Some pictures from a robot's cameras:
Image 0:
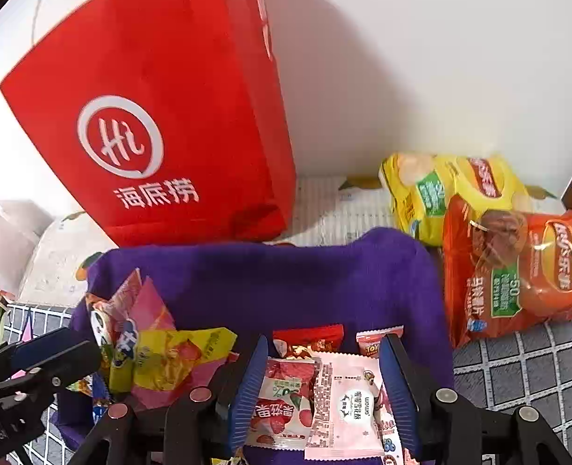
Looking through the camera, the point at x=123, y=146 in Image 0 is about 19.9 cm away.
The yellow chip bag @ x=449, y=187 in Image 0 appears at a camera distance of 23.5 cm.
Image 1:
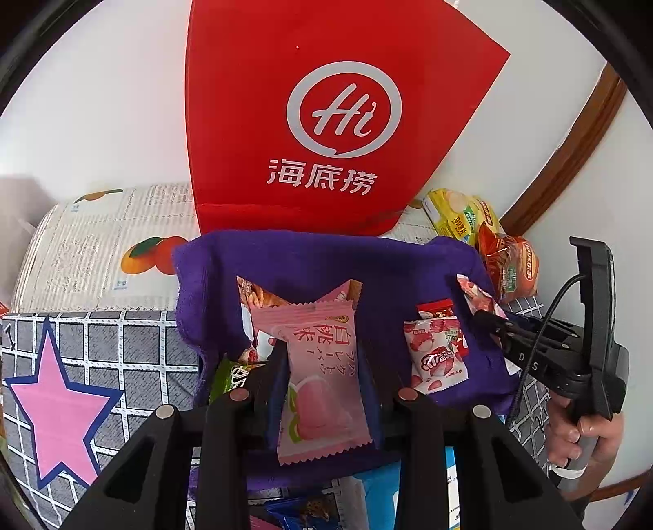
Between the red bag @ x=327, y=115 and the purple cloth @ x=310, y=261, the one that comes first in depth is the red bag.
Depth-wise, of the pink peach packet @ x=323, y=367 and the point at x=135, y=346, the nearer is the pink peach packet @ x=323, y=367.
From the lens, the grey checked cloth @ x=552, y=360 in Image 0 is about 15.7 cm away.
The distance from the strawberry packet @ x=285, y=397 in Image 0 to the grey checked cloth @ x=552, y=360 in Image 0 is 24.3 cm.
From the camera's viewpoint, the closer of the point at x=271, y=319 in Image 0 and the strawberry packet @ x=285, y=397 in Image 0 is the strawberry packet @ x=285, y=397 in Image 0.
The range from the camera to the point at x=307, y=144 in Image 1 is 17.1 cm.
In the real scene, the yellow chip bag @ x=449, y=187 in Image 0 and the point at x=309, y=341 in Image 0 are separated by 18.6 cm, point to point.
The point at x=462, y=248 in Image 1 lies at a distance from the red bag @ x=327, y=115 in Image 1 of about 25.2 cm.
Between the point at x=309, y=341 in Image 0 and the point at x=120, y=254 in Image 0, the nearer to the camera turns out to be the point at x=309, y=341 in Image 0.
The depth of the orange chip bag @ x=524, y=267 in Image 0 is 17.0 cm.
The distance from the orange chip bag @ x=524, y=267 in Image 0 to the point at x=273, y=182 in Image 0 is 22.0 cm.
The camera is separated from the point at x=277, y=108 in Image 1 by 13.8 cm.
